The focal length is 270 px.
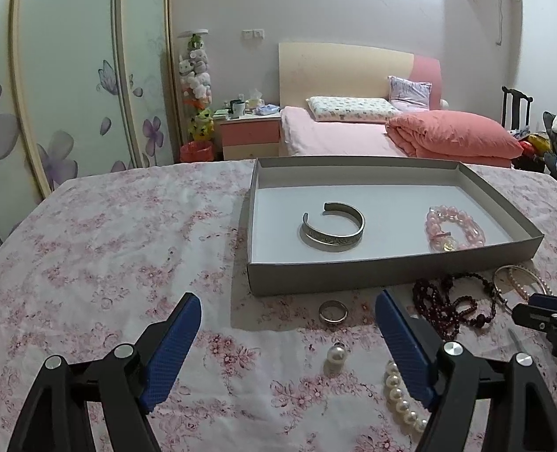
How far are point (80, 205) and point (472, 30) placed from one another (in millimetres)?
3140

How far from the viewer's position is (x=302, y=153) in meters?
1.28

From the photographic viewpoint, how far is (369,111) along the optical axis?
1.68 metres

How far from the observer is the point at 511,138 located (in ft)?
3.27

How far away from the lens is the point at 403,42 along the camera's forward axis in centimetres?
176.4

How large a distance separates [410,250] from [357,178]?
0.485ft

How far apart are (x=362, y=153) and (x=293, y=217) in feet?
3.62

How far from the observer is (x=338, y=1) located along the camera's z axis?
5.212 ft

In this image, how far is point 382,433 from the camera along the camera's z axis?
11.4cm

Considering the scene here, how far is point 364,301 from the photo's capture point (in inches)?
7.83

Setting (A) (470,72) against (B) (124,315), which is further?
(A) (470,72)

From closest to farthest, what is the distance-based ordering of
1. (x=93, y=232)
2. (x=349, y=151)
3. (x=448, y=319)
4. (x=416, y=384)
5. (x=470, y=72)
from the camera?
(x=416, y=384) < (x=448, y=319) < (x=93, y=232) < (x=349, y=151) < (x=470, y=72)

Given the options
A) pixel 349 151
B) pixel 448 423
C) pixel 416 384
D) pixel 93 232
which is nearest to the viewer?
pixel 448 423

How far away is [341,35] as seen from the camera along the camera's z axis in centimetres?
175.7

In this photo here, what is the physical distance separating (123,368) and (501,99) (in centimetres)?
342.4

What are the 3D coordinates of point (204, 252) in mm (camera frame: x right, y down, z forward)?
(-71, 25, 253)

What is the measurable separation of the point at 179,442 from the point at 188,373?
0.05 m

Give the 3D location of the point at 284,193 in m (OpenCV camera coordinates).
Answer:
(0.008, -0.041, 0.339)

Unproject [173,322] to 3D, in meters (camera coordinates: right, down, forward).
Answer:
(-0.038, 0.035, 0.089)

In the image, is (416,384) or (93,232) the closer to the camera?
(416,384)

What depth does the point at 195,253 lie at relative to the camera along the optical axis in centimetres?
25.1

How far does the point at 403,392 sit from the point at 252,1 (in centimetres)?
236.2

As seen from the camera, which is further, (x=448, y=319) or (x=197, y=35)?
(x=197, y=35)
